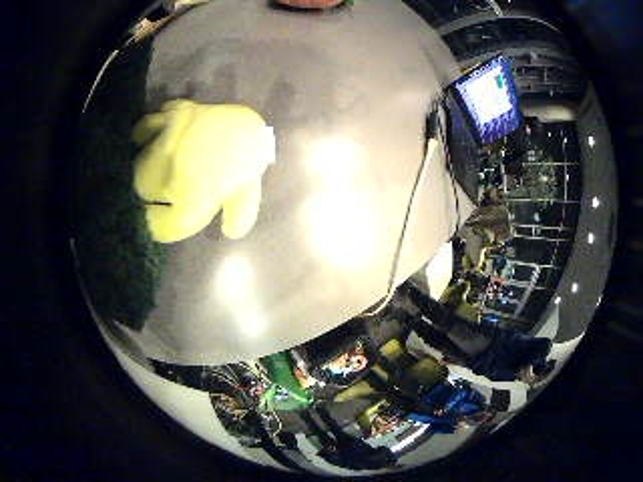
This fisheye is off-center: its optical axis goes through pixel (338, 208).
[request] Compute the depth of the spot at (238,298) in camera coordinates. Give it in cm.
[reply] 9.1cm
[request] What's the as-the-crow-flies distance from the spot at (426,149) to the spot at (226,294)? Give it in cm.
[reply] 31.7cm
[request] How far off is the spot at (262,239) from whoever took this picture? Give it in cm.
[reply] 10.4cm
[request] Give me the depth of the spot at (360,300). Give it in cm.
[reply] 15.8cm
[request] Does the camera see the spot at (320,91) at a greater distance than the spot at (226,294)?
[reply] yes
